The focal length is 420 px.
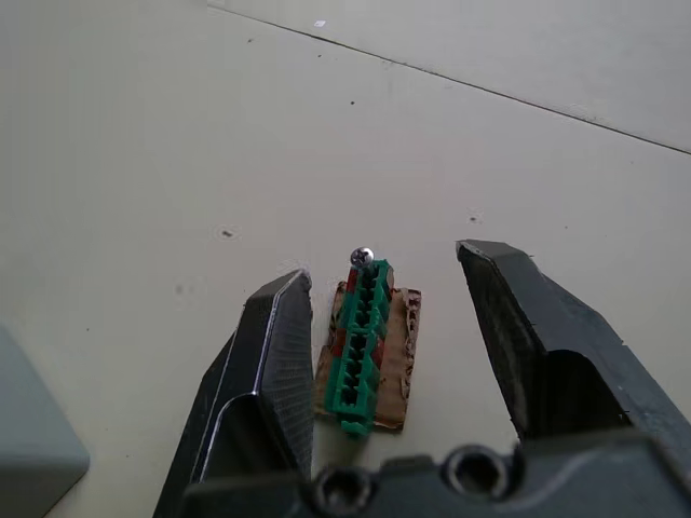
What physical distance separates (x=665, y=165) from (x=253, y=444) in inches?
5.73

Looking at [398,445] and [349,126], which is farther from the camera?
[349,126]

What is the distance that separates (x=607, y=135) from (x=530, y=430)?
116 mm

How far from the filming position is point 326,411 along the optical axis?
101mm

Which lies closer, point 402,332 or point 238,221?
point 402,332

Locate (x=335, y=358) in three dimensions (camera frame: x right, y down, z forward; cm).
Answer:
(-0.3, 2.5, 10.3)

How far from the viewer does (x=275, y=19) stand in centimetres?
19.3

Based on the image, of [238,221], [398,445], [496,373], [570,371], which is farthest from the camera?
[238,221]

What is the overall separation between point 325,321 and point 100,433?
0.218 ft

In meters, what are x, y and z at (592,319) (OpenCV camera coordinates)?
(0.036, 0.010, 0.062)

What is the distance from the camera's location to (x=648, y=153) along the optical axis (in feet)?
0.443

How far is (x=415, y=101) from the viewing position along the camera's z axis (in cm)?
15.7

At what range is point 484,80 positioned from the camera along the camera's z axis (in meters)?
0.159

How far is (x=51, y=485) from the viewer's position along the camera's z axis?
0.101 metres

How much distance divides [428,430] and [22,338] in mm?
122

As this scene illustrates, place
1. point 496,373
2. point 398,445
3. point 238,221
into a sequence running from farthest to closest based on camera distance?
point 238,221 > point 398,445 > point 496,373

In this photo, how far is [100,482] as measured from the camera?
105mm

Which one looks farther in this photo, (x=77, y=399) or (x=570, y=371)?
(x=77, y=399)

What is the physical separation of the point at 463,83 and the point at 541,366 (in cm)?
13.0

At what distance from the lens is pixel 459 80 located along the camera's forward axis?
160mm

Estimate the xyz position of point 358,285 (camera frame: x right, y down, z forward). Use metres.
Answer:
(0.003, 0.007, 0.107)

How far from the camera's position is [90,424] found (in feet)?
0.369

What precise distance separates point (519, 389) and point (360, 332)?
42mm
